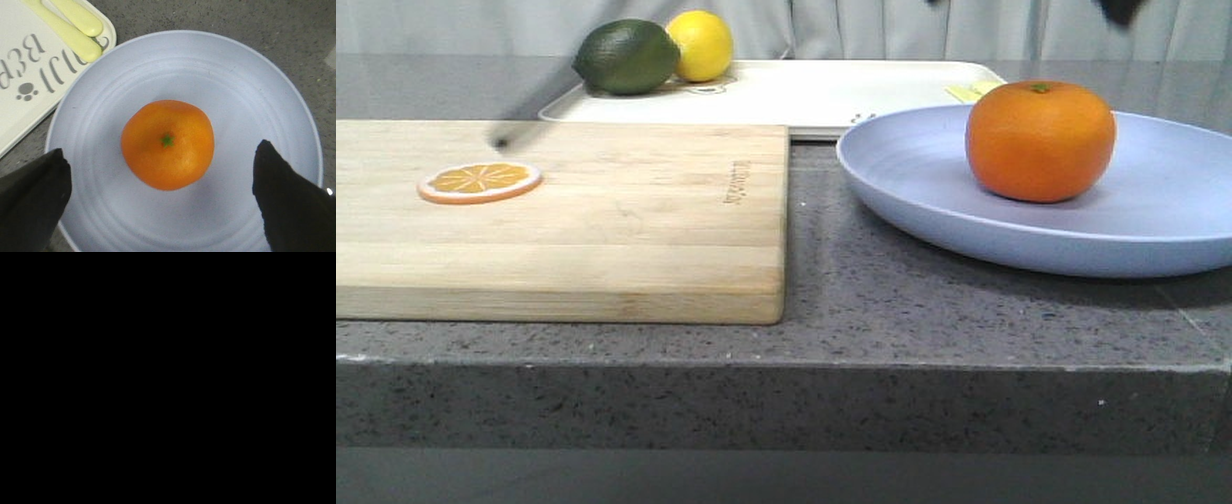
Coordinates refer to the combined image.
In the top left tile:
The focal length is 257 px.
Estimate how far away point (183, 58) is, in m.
0.24
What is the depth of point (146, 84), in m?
0.24
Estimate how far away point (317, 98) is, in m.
0.24
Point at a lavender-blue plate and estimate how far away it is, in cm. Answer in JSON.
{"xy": [252, 84], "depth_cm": 23.8}
